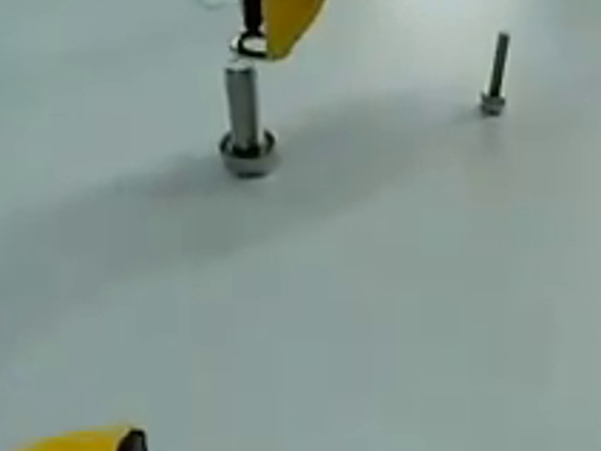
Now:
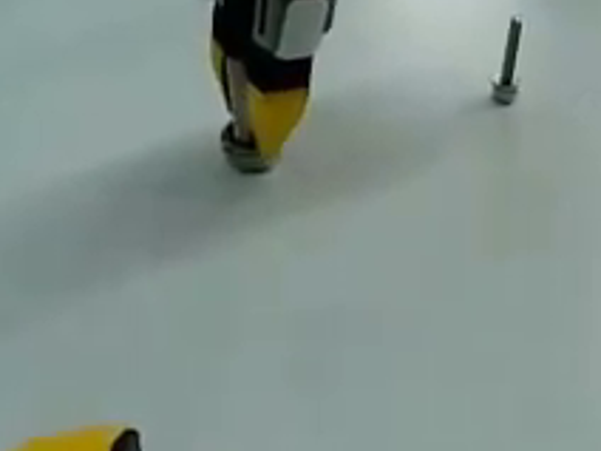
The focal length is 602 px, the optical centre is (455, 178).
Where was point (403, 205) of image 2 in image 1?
[397, 212]
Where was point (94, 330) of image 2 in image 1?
[102, 325]
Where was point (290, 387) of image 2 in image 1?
[286, 380]
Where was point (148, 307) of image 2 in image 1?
[154, 305]
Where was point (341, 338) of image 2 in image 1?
[335, 336]
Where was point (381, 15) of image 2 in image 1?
[379, 27]
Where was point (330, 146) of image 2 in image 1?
[328, 154]
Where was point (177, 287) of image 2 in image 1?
[181, 286]
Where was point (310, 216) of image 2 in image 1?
[308, 221]
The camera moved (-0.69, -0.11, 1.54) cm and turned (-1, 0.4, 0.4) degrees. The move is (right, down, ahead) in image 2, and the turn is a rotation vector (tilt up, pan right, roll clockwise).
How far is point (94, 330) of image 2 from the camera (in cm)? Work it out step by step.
In image 1: (102, 325)
Lens distortion: too large to triangulate
Depth by eye ≈ 22.1 cm
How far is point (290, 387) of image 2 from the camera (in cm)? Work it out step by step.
In image 1: (286, 380)
Lens distortion: too large to triangulate
Depth by eye ≈ 21.6 cm
